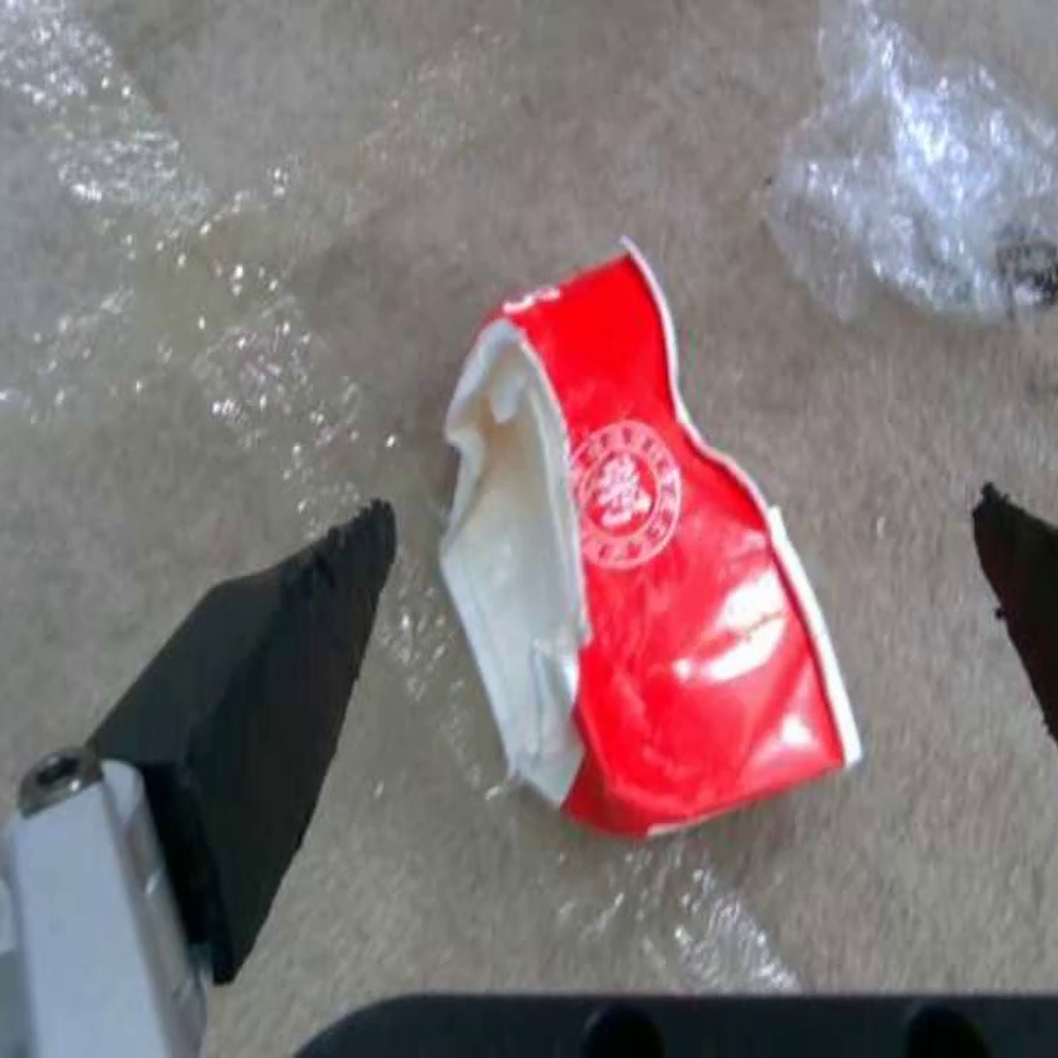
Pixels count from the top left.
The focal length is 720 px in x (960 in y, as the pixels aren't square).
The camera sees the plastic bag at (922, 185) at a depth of 27.3 cm.
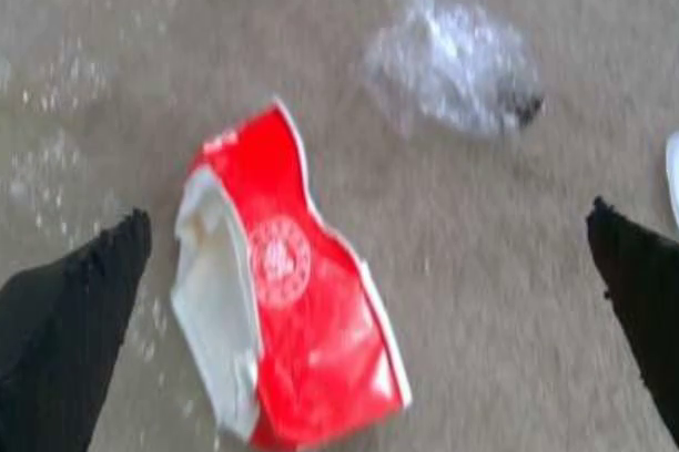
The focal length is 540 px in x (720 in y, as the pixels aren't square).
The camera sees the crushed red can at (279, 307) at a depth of 28.5 cm.
